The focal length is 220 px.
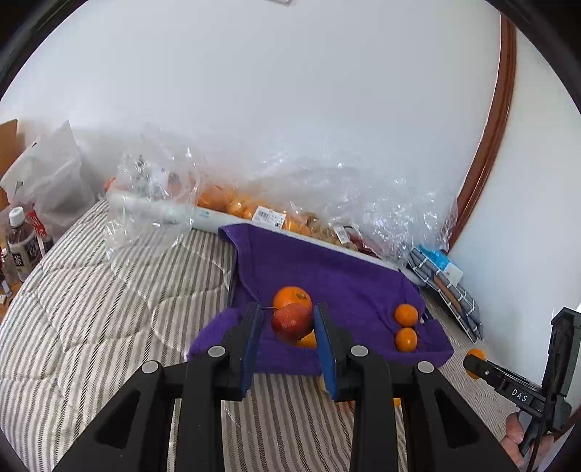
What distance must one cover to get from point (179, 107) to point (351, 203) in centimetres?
42.9

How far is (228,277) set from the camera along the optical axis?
0.274 metres

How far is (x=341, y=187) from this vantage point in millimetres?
472

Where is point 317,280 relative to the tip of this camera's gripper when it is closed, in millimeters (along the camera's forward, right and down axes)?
(200, 45, 10)

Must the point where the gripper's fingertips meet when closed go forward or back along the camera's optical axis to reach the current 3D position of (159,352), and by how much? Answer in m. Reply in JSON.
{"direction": "forward", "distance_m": 0.024}

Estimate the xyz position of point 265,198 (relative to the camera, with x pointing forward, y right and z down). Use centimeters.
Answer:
(43.3, -4.4, -10.5)

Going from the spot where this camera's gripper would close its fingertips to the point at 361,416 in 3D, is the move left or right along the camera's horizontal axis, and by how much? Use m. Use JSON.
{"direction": "right", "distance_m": 0.021}

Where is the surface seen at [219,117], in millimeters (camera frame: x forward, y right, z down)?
(380, -137, -273)

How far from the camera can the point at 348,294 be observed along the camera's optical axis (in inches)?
12.94

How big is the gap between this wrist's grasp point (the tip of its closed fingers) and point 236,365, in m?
0.062

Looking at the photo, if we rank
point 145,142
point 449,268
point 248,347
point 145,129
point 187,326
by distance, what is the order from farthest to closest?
point 449,268 → point 145,129 → point 145,142 → point 187,326 → point 248,347

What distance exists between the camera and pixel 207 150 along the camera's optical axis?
408 millimetres

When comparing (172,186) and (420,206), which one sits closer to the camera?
(172,186)

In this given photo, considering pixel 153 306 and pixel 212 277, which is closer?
pixel 153 306

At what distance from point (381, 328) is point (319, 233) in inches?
8.76

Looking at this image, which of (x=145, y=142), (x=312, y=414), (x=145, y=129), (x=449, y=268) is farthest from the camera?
(x=449, y=268)

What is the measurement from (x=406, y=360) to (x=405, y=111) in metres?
0.558

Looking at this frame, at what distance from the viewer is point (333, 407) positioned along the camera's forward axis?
0.554 feet

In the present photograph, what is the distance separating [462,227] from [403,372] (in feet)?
2.647

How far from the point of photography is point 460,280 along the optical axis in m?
0.592

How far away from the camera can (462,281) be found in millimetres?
586

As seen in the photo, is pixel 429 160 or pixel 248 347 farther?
pixel 429 160

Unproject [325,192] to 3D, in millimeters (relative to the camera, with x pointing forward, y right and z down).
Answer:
(468, 84, -127)

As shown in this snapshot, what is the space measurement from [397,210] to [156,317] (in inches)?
18.76

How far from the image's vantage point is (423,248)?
18.91 inches

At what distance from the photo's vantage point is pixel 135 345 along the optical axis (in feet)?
0.484

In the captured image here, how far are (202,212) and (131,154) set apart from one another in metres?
0.158
